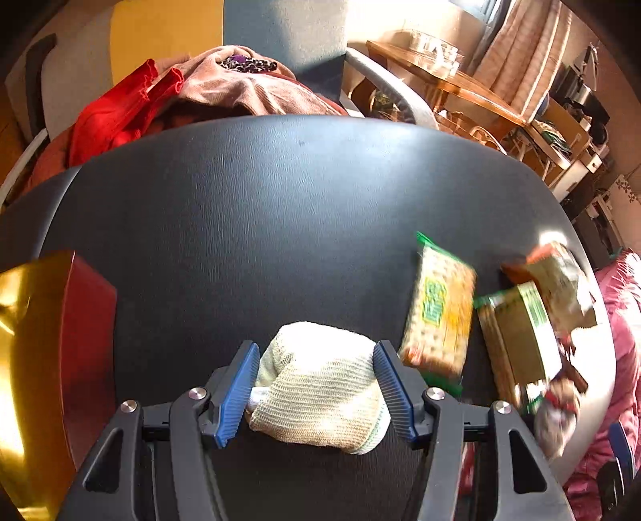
Is it the case that the black table @ (261, 209) is closer to the camera than the spot at (333, 489)? Write 1 for yes and 0 for no.

0

Need the closer of the spot at (305, 427) and the spot at (438, 261) to the camera.

The spot at (305, 427).

If I drew a straight line from the black table @ (261, 209) to the spot at (333, 489), how long would it be?

Roughly 208 millimetres.

Give me the direct distance from the spot at (438, 261) to the spot at (169, 227).

Roughly 213 millimetres.

what depth is the spot at (169, 227) at

Roughly 172 millimetres.

Camera-to-spot at (215, 434) range?

Roughly 61 millimetres.

Can you tell how far the spot at (152, 365) is from the camera?

Roughly 127 millimetres.

